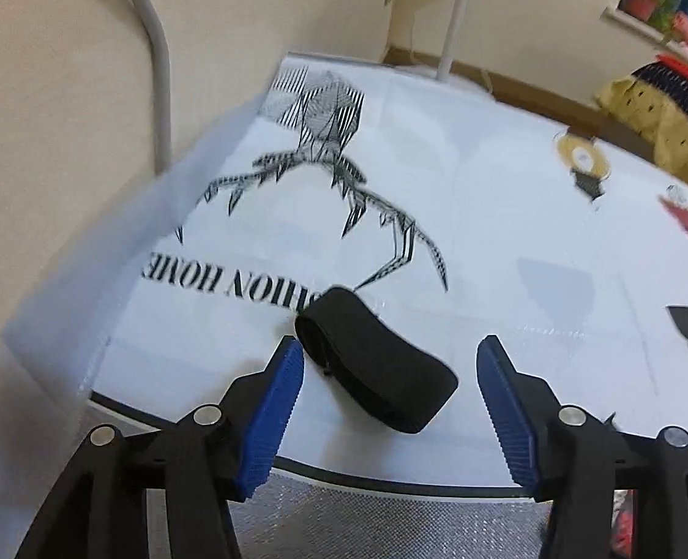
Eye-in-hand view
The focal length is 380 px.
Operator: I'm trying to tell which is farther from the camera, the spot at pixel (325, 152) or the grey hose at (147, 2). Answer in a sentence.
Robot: Given the spot at pixel (325, 152) and the grey hose at (147, 2), the farther one from the lens is the spot at pixel (325, 152).
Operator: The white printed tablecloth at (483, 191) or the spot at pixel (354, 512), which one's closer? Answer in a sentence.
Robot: In the comparison between the spot at pixel (354, 512) and the white printed tablecloth at (483, 191), the closer to the camera is the spot at pixel (354, 512).
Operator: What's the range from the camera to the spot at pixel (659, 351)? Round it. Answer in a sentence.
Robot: The z-distance from the camera to the spot at pixel (659, 351) is 17 centimeters.
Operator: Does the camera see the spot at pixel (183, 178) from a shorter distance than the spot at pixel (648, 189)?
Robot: Yes.
